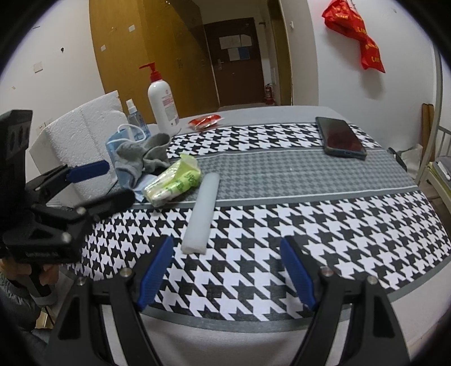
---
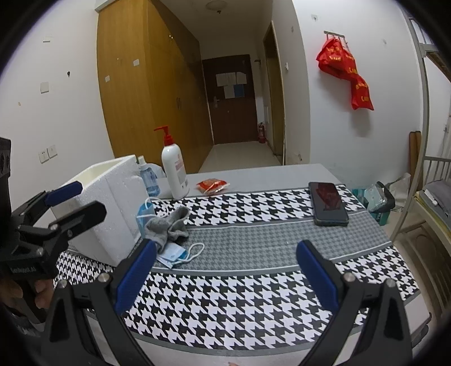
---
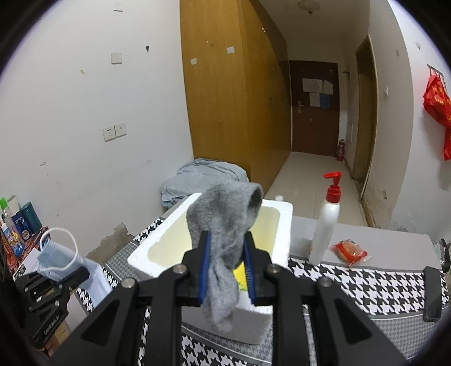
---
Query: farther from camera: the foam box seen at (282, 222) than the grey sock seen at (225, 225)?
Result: yes
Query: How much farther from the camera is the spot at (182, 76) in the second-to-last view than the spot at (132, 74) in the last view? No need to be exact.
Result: 111 centimetres
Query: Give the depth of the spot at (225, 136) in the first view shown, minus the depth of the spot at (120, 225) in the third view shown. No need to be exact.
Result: -73 centimetres
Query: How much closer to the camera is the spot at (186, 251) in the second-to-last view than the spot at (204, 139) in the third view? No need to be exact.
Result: 126 centimetres
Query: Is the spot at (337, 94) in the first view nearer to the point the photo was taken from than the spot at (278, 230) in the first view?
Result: no
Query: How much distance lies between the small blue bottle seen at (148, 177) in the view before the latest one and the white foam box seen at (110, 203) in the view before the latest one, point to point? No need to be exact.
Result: about 23 centimetres
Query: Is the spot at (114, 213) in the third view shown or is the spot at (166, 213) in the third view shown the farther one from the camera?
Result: the spot at (114, 213) in the third view shown
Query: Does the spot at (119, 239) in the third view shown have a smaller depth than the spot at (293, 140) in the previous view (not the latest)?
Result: yes
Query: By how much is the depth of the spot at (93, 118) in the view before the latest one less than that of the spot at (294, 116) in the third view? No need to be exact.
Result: 207 centimetres
